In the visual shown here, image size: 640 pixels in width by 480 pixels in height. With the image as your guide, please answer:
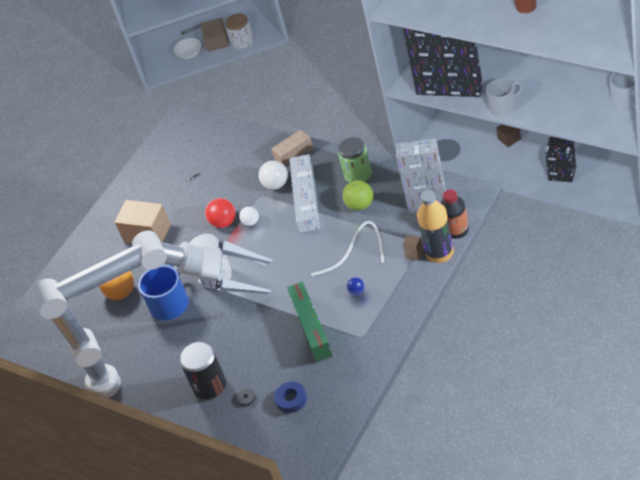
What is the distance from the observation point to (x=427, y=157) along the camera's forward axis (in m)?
3.08

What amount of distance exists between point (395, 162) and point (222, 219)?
0.43m

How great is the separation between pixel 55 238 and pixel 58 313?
186.1cm

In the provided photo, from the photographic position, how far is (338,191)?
328.6 cm

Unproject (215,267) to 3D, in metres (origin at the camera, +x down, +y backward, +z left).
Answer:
(0.058, -2.959, 0.219)

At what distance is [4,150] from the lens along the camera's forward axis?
496.2 centimetres

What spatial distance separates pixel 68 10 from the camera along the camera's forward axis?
542.4 centimetres

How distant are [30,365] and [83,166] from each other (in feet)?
5.87

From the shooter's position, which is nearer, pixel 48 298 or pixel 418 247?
pixel 48 298

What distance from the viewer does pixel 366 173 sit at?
3.27 meters

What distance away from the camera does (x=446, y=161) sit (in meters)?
4.49

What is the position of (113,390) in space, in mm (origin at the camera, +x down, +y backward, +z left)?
(320, -3011, 439)

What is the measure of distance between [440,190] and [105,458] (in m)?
0.94

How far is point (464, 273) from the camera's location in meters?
4.19

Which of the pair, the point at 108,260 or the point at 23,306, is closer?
the point at 108,260

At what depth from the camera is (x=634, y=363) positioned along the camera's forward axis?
3.86 metres

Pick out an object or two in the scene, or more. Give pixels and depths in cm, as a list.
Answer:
- block [412,247]: 307.3 cm

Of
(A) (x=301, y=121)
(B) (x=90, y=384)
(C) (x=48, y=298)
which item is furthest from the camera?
(A) (x=301, y=121)
